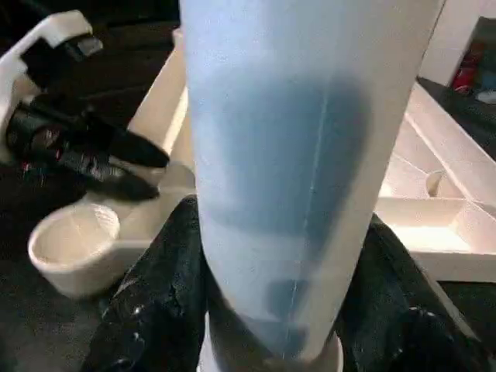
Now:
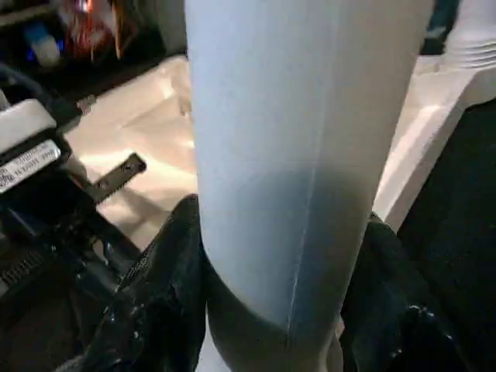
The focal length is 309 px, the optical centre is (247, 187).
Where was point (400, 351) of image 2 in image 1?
on the gripper
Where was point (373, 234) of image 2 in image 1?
on the gripper
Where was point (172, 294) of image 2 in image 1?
on the gripper
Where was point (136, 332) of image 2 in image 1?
on the gripper
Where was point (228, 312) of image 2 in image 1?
on the gripper
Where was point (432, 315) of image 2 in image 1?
on the gripper
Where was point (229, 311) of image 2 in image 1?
on the gripper
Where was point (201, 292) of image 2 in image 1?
on the gripper
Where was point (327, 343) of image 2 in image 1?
on the gripper
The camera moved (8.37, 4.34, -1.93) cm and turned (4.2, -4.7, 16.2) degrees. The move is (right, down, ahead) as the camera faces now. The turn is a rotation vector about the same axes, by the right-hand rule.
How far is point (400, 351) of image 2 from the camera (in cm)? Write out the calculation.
In image 1: it moves with the camera, so can't triangulate
Estimated depth ≈ 5.9 cm
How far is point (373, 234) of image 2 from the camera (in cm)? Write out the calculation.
In image 1: it moves with the camera, so can't triangulate
Estimated depth ≈ 7.6 cm
